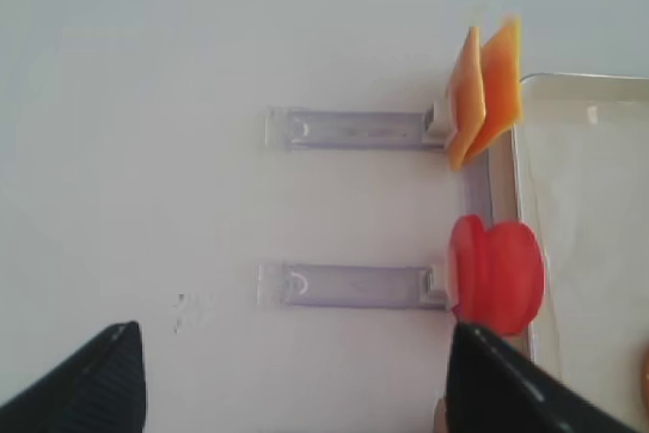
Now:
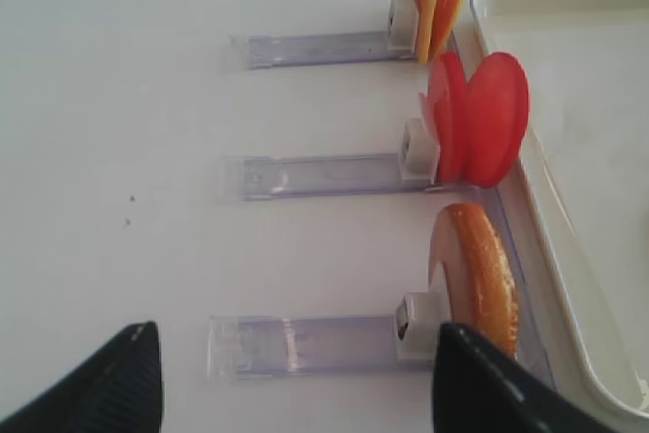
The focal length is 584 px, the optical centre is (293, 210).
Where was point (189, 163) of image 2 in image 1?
[232, 260]
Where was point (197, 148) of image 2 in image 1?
[239, 244]
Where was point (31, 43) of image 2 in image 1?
[74, 95]
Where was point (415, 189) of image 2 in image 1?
[432, 308]
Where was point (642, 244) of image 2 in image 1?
[617, 385]
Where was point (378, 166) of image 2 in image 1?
[401, 280]
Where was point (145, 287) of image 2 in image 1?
[197, 392]
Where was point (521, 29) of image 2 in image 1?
[555, 122]
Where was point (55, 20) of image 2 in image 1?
[95, 65]
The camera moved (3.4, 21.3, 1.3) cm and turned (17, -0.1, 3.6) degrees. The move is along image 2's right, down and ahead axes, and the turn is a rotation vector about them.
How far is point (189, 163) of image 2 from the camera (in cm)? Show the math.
Match in image 1: (232, 260)
Lens distortion: small
With the camera's turn undone = (232, 260) rotated by (-17, 0.1, -3.6) degrees = (238, 449)
Parallax in y = 449 - 163 = 286 px
Pixels from centre = 449 - 210 = 239 px
Depth = (focal length × move down - pixels from centre × move ahead) / parallax = (584 × 21.3 - 239 × 1.3) / 286 = (12439.2 - 310.7) / 286 = 12128.5 / 286 = 42.4 cm
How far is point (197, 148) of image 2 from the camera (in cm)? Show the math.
Match in image 1: (239, 244)
Lens distortion: small
With the camera's turn undone = (239, 244) rotated by (-17, 0.1, -3.6) degrees = (245, 430)
Parallax in y = 430 - 148 = 282 px
Pixels from centre = 430 - 210 = 220 px
Depth = (focal length × move down - pixels from centre × move ahead) / parallax = (584 × 21.3 - 220 × 1.3) / 282 = (12439.2 - 286) / 282 = 12153.2 / 282 = 43.1 cm
